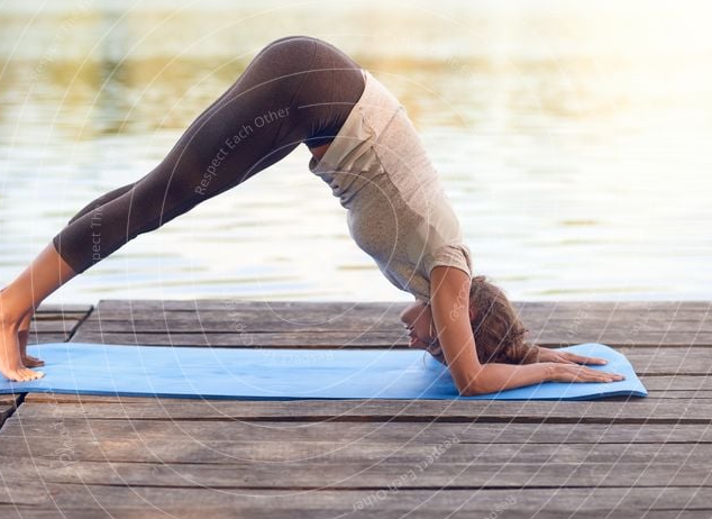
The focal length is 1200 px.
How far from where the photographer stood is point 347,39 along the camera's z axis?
20395 mm

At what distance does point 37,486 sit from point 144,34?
804 inches

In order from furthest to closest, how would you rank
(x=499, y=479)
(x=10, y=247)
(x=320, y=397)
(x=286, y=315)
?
(x=10, y=247)
(x=286, y=315)
(x=320, y=397)
(x=499, y=479)

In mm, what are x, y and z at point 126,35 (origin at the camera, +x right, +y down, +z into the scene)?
(-4325, -4220, 22594)

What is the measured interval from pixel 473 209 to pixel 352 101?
15.5 ft

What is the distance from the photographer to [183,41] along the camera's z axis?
833 inches

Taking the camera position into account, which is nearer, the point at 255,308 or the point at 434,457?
the point at 434,457

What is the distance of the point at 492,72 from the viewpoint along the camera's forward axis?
56.8 feet

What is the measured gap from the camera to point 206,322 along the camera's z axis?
14.9ft

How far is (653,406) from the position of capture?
3.49 m

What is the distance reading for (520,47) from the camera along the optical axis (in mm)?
20546

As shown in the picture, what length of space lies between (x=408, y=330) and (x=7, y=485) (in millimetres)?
1820

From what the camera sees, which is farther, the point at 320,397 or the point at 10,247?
the point at 10,247

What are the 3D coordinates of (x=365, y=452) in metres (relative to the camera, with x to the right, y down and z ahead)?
(0.02, 0.49, 3.07)

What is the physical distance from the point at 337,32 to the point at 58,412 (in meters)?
17.5

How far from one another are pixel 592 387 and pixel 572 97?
11.6m

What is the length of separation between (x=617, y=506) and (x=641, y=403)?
80 cm

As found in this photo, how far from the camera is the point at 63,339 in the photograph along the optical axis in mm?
4292

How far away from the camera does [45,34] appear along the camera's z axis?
21855 millimetres

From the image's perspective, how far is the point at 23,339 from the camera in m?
3.70

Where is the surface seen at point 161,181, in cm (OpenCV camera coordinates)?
(-57, -23, 352)

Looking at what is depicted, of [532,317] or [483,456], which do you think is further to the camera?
[532,317]

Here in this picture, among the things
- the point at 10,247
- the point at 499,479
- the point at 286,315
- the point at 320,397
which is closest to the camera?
the point at 499,479
